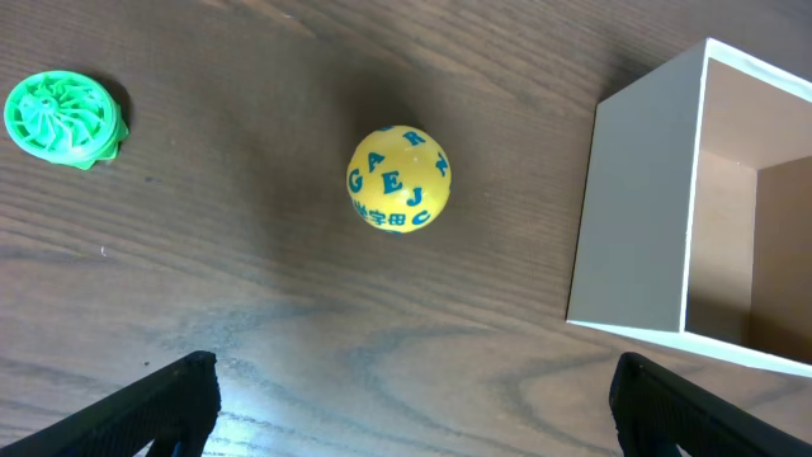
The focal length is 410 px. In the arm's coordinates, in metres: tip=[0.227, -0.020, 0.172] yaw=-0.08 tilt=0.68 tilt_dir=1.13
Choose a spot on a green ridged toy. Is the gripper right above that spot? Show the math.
Green ridged toy: pixel (66, 127)
Spot straight below the gripper: (329, 325)
Offset right in the image: about -0.150 m
Offset up in the image: about 0.108 m
Image right, in the arm's axes = (cos(yaw), sin(yaw)) = (cos(-0.08), sin(-0.08)) = (0.997, -0.080)
Image up, in the arm's axes = (-sin(yaw), cos(yaw)) = (0.080, 0.997)
Move = offset right * image right + offset up * image up = -0.150 * (0.997, -0.080) + 0.108 * (0.080, 0.997) = (-0.141, 0.120) m
New position = tip + move = (0.227, -0.020) + (-0.141, 0.120) = (0.086, 0.100) m
Length of the move = sqrt((-0.141)^2 + 0.120^2) = 0.185 m
Lined up (within 0.02 m)? 0.185 >= 0.02, so no
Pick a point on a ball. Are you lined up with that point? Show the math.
Ball: pixel (399, 170)
Spot straight below the gripper: (329, 325)
Offset right in the image: about 0.029 m
Offset up in the image: about 0.089 m
Image right, in the arm's axes = (cos(yaw), sin(yaw)) = (cos(-0.08), sin(-0.08)) = (0.997, -0.080)
Image up, in the arm's axes = (-sin(yaw), cos(yaw)) = (0.080, 0.997)
Move = offset right * image right + offset up * image up = 0.029 * (0.997, -0.080) + 0.089 * (0.080, 0.997) = (0.036, 0.086) m
New position = tip + move = (0.227, -0.020) + (0.036, 0.086) = (0.263, 0.066) m
Length of the move = sqrt(0.036^2 + 0.086^2) = 0.093 m
Lined up (within 0.02 m)? 0.093 >= 0.02, so no
